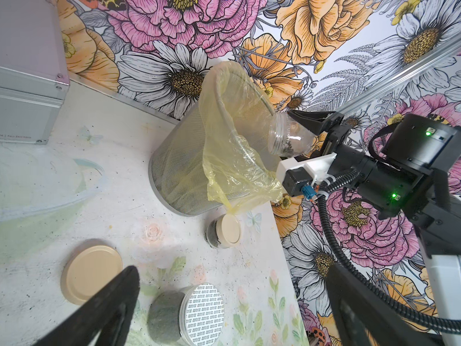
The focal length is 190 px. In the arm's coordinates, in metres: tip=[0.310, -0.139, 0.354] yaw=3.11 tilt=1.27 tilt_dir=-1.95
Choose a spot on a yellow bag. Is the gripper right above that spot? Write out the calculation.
Yellow bag: at (234, 167)
Spot straight below the gripper: (63, 309)
Gap right in the picture: about 0.108 m
Gap up in the picture: about 0.177 m
Picture right, in the arm's axes = (cos(yaw), sin(yaw)) = (cos(3.11), sin(3.11)) = (-1.000, 0.032)
Picture up, in the arm's axes = (-sin(yaw), cos(yaw)) = (-0.032, -1.000)
Move = gap right * picture right + gap up * picture up = 0.108 * (-1.000, 0.032) + 0.177 * (-0.032, -1.000) = (-0.114, -0.174) m
New position = tip + move = (0.310, -0.139) + (-0.114, -0.174) = (0.196, -0.313) m
Distance to move = sqrt((-0.114)^2 + (-0.174)^2) = 0.208 m
Lined up (within 0.02 m)? 0.208 >= 0.02, so no
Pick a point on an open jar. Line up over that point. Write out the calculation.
Open jar: at (282, 137)
Spot straight below the gripper: (63, 309)
Gap right in the picture: about 0.175 m
Gap up in the picture: about 0.249 m
Picture right, in the arm's axes = (cos(yaw), sin(yaw)) = (cos(3.11), sin(3.11)) = (-1.000, 0.032)
Picture up, in the arm's axes = (-sin(yaw), cos(yaw)) = (-0.032, -1.000)
Move = gap right * picture right + gap up * picture up = 0.175 * (-1.000, 0.032) + 0.249 * (-0.032, -1.000) = (-0.183, -0.243) m
New position = tip + move = (0.310, -0.139) + (-0.183, -0.243) = (0.127, -0.382) m
Distance to move = sqrt((-0.183)^2 + (-0.243)^2) = 0.304 m
Lined up before moving (within 0.02 m)? 0.304 >= 0.02, so no
